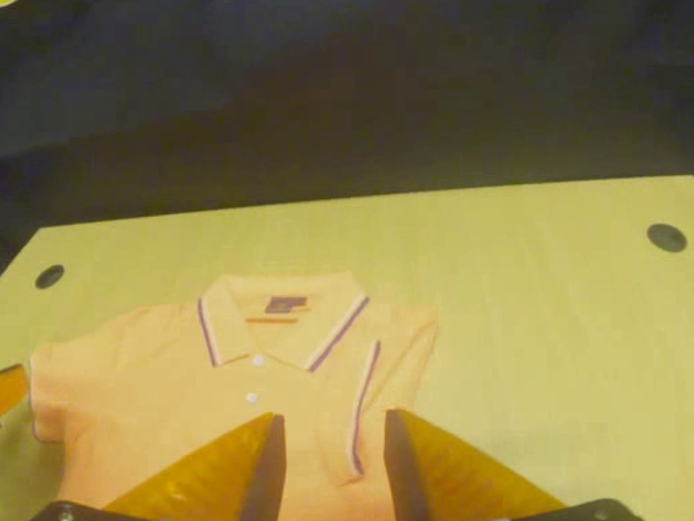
what is distance of the spot at 295,317 to the camera
Answer in meters. Just the number.
Answer: 0.43
Say which is nearer to the lens: the spot at 296,439 or the spot at 677,212.
Answer: spot at 296,439
From where this photo was taken, how far away is the spot at 223,190? Answer in meters. Just the number.
Answer: 0.60
How far is the spot at 245,222 from where the picture was taken? Answer in meters. Just the number.
Answer: 0.60
How far away from the viewer does the spot at 611,26 sit? Answer in meters. Just the number.
Answer: 0.36
I want to know how far the spot at 54,442 is from the camera. Answer in meters. Just the number.
Answer: 0.33
